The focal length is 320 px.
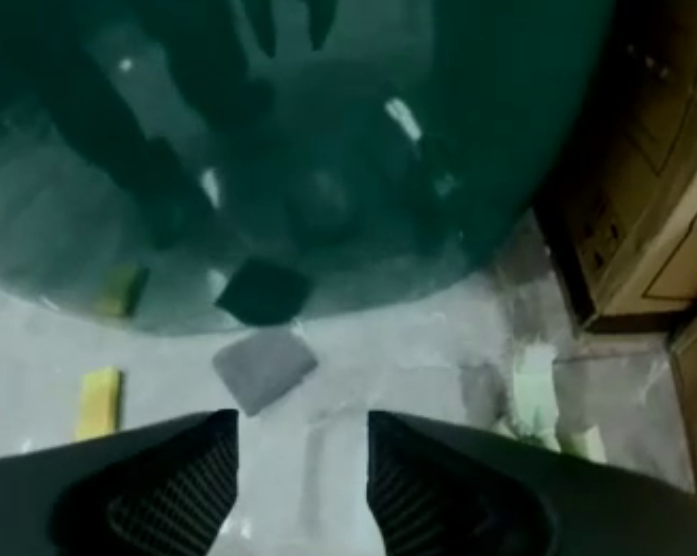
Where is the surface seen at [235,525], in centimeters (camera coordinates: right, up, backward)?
(-13.9, -33.2, -36.3)

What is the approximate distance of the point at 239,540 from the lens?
35.3 cm

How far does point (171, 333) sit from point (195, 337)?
0.04 metres

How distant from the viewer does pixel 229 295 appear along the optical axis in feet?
1.27

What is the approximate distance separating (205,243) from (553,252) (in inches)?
21.30

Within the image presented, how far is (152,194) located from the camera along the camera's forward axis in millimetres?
232

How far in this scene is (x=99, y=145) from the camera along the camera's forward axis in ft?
0.60

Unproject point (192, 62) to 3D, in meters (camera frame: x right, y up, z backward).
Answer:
(-0.091, 0.127, -0.153)

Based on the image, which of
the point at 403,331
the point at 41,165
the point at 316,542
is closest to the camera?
the point at 41,165

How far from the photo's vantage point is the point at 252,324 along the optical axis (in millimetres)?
476

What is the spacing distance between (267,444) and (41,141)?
428 millimetres

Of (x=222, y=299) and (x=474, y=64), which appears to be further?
(x=222, y=299)

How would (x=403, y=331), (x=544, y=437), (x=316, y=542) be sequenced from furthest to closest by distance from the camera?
(x=403, y=331), (x=316, y=542), (x=544, y=437)

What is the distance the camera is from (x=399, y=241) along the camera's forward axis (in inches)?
13.71

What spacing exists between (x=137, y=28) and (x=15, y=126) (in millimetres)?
128

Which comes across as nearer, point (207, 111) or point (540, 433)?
point (207, 111)

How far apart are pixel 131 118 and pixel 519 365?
427mm

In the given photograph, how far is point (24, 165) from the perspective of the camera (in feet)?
0.57

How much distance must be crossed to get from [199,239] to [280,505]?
13.76 inches

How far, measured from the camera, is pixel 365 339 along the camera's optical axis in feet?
1.59

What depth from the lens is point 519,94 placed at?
0.698 feet

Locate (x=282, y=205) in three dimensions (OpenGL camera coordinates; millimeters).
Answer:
(-57, 63, -273)

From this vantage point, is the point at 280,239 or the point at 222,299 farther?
the point at 222,299
